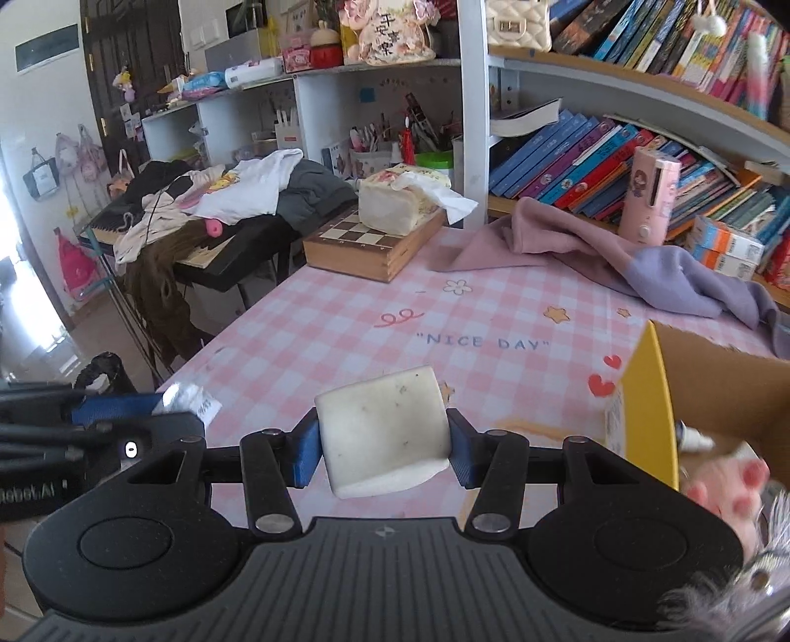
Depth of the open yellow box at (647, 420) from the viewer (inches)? 8.3 in
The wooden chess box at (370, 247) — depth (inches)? 20.1 in
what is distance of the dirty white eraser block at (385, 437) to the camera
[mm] 127 mm
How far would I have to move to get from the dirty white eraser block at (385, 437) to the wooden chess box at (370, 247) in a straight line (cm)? 41.3 cm
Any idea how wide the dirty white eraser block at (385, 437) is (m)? 0.046 m
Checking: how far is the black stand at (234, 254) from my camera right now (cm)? 61.2 cm
